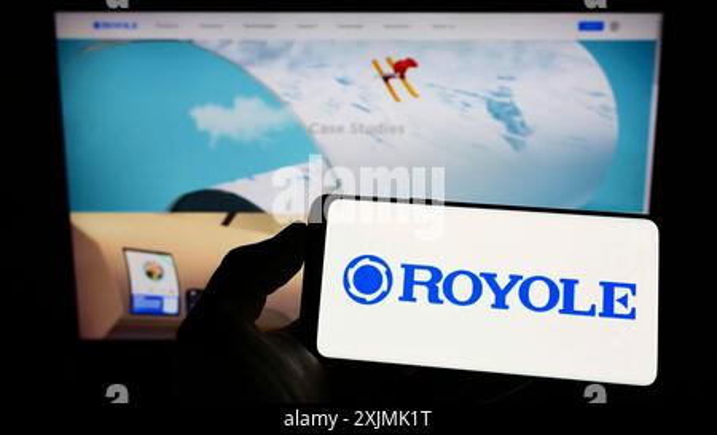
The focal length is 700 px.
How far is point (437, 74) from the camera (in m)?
0.503
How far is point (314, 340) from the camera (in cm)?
35.2
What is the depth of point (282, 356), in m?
0.362
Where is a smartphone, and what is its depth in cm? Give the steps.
Pixel: (483, 289)
Edge pixels: (305, 273), (655, 305)
Span in the image = √((655 - 305)² + (305 - 273)²) = 351 px
Physical span ≈ 17.0 cm
Depth = focal length · physical span / span in the image = 700 · 17.0 / 351 = 33.9 cm
